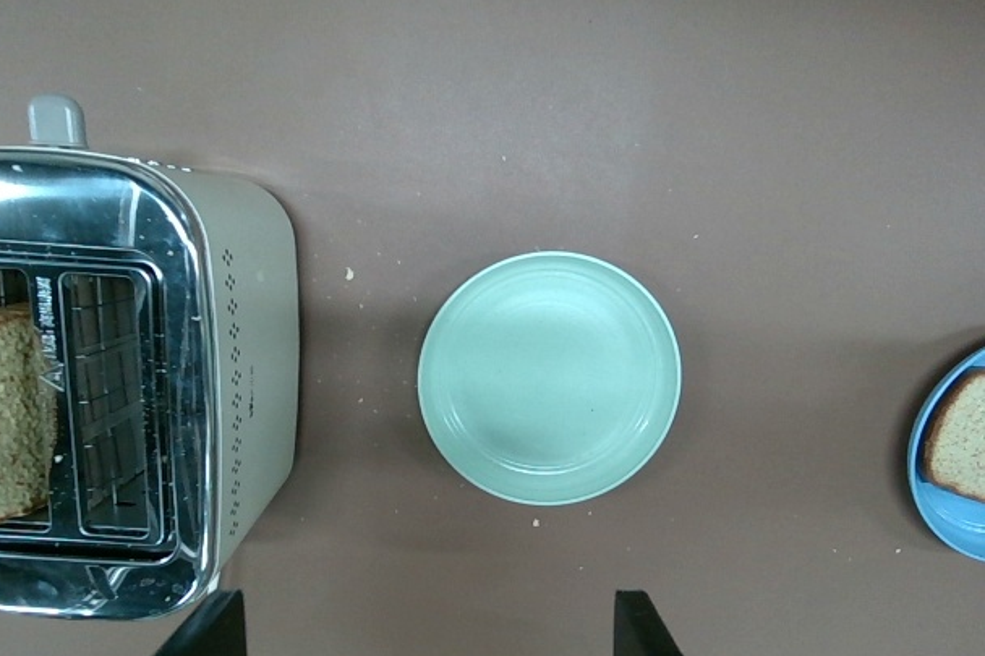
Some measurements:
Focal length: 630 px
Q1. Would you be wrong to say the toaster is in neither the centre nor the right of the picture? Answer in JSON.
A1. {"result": "no"}

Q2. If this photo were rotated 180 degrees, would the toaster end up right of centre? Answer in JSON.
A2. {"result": "yes"}

